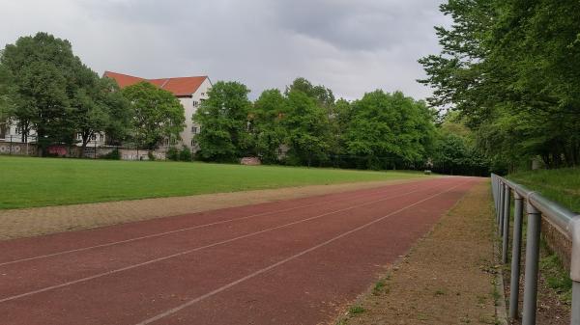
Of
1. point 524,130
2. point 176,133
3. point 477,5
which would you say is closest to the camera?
point 477,5

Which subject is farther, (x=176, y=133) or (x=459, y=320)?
(x=176, y=133)

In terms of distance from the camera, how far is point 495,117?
21.3 meters

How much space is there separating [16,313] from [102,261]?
2345 millimetres

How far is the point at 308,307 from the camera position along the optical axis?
5.28 metres

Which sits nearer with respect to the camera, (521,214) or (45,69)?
(521,214)

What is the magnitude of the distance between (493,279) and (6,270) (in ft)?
21.4

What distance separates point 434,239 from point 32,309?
7831 millimetres

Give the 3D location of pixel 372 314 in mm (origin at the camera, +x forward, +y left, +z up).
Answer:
(4910, -835, -1543)

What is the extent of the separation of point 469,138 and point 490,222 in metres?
30.0

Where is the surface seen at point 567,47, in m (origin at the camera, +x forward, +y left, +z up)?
(9.56, -5.47, 2.26)

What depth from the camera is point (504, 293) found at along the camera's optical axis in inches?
233

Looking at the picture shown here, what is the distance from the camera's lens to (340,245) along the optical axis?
9.18 metres

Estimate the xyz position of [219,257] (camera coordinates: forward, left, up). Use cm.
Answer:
(757, 109, -149)

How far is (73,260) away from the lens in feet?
23.0

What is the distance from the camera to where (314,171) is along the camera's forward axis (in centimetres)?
5597

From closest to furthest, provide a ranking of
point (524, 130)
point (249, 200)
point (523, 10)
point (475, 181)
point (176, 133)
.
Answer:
point (523, 10) < point (249, 200) < point (524, 130) < point (475, 181) < point (176, 133)

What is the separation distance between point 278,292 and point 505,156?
100 ft

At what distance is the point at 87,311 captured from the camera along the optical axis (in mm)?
4781

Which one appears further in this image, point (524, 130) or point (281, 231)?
point (524, 130)

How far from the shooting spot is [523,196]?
14.1 ft

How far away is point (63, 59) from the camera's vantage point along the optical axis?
64.0 meters

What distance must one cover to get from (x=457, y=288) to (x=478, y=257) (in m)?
2.40
